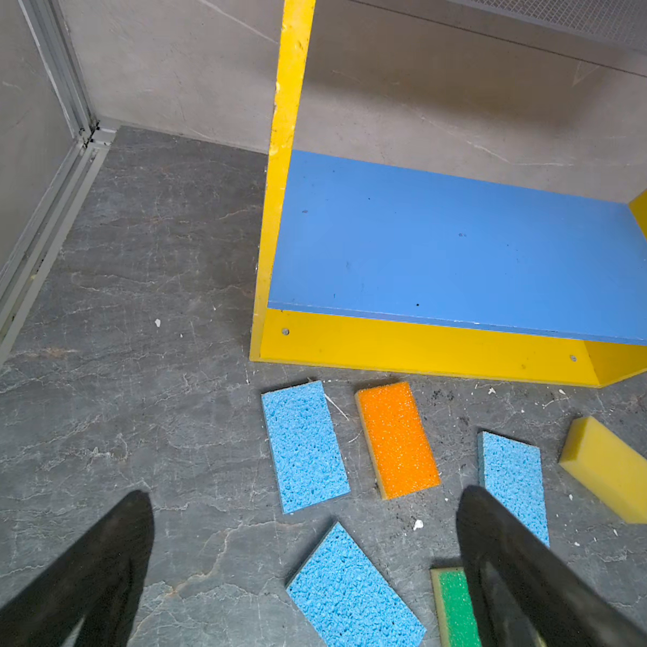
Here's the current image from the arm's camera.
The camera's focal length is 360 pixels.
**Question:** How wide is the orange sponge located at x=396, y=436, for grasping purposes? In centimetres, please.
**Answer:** Around 7.1 cm.

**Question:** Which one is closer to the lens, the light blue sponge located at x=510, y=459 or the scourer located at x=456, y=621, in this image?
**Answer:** The scourer.

